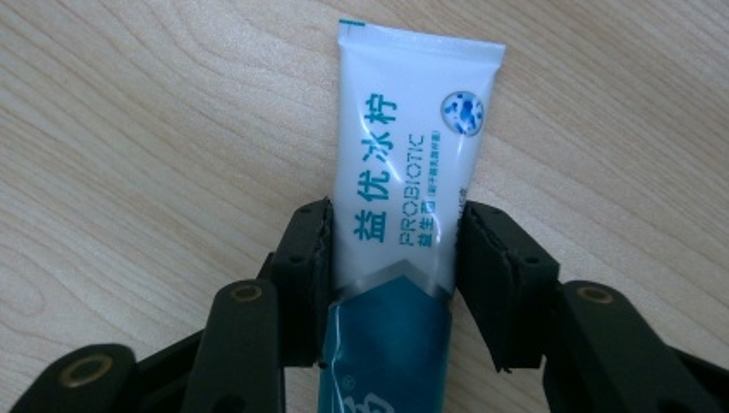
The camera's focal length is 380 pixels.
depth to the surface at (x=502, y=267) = 7.1 centimetres
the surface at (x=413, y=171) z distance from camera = 8.2 centimetres
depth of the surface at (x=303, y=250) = 7.2 centimetres
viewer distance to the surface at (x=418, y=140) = 8.2 centimetres
